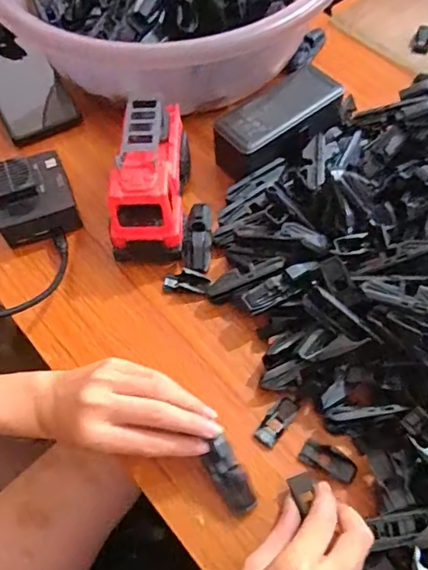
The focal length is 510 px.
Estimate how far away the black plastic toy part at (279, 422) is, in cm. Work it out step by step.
Edge pixels: (294, 396), (259, 444)
True size ≈ 4.5 cm
Size in pixels = sqrt((294 - 259)^2 + (444 - 396)^2) = 59 px
Distance = focal length * true size / size in pixels = 510 * 4.5 / 59 = 38.9 cm
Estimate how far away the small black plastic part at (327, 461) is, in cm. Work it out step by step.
Edge pixels: (302, 447), (356, 474)
True size ≈ 4.5 cm
Size in pixels = sqrt((356 - 302)^2 + (474 - 447)^2) = 60 px
Distance = focal length * true size / size in pixels = 510 * 4.5 / 60 = 38.2 cm
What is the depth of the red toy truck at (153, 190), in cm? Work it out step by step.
Edge pixels: (157, 98), (140, 260)
True size ≈ 14.2 cm
Size in pixels = sqrt((157 - 140)^2 + (260 - 98)^2) = 163 px
Distance = focal length * true size / size in pixels = 510 * 14.2 / 163 = 44.4 cm
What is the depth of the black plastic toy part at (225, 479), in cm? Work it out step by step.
Edge pixels: (209, 440), (248, 512)
True size ≈ 5.8 cm
Size in pixels = sqrt((248 - 209)^2 + (512 - 440)^2) = 82 px
Distance = focal length * true size / size in pixels = 510 * 5.8 / 82 = 36.1 cm
